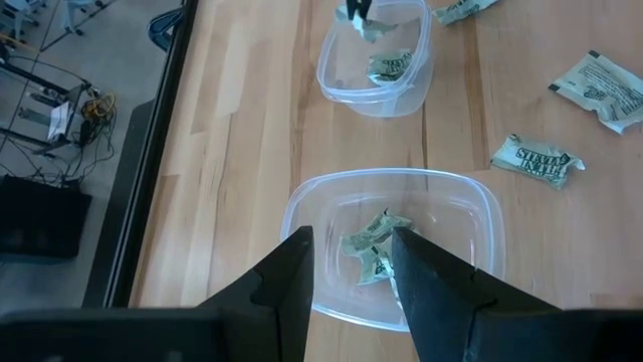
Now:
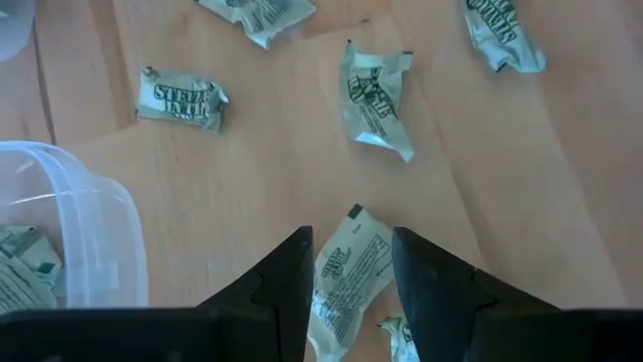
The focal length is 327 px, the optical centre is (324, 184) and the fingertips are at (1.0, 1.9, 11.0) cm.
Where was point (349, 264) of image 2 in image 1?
out of view
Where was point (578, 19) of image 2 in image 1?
out of view
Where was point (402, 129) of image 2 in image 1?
out of view
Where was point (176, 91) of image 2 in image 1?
[534, 154]
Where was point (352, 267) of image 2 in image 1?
out of view
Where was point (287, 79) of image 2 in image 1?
[636, 160]
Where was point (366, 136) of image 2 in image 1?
out of view
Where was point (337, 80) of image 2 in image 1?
out of view
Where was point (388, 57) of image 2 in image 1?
out of view
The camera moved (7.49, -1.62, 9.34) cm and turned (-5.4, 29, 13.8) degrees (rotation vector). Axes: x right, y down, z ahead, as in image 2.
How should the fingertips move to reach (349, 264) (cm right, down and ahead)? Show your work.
Same point in image 1: out of view, so can't triangulate
Estimated depth ~ 12.9 cm
Right of the camera = (x - centre x) * depth / focal length = (349 - 324) * 12.9 / 327 = 1.0 cm
Down from the camera = (y - centre y) * depth / focal length = (264 - 184) * 12.9 / 327 = 3.2 cm
From the fingertips = (right, down, depth) - fingertips = (1.0, 3.2, 12.9) - (1.0, 1.9, 11.0) = (0.0, 1.3, 1.9) cm
Between the fingers? no
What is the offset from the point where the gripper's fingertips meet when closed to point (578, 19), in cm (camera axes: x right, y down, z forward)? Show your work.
Same point in image 1: out of view, so can't triangulate
Estimated depth ~ 14.0 cm
Right of the camera = (x - centre x) * depth / focal length = (578 - 324) * 14.0 / 327 = 10.9 cm
Down from the camera = (y - centre y) * depth / focal length = (19 - 184) * 14.0 / 327 = -7.1 cm
From the fingertips = (right, down, depth) - fingertips = (10.9, -7.1, 14.0) - (1.0, 1.9, 11.0) = (9.9, -9.0, 3.0) cm
Between the fingers? no
